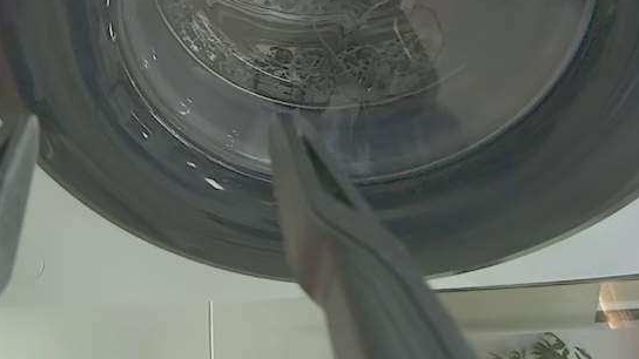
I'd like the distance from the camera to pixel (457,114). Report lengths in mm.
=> about 469 millimetres
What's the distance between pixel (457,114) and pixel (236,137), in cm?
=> about 17.0 centimetres
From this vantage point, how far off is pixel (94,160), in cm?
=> about 43.2 centimetres
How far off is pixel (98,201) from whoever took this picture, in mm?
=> about 461 millimetres
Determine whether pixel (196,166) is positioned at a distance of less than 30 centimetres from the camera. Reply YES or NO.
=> NO
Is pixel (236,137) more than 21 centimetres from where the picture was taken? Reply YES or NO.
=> YES
